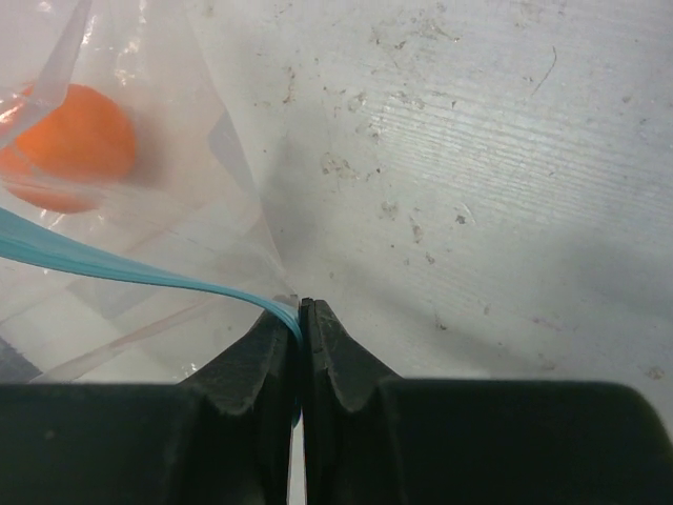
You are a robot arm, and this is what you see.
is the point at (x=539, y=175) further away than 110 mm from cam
Yes
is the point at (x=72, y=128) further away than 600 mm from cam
No
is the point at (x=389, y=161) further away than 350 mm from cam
No
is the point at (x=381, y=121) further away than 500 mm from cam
No
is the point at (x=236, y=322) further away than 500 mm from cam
No
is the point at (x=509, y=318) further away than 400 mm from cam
No
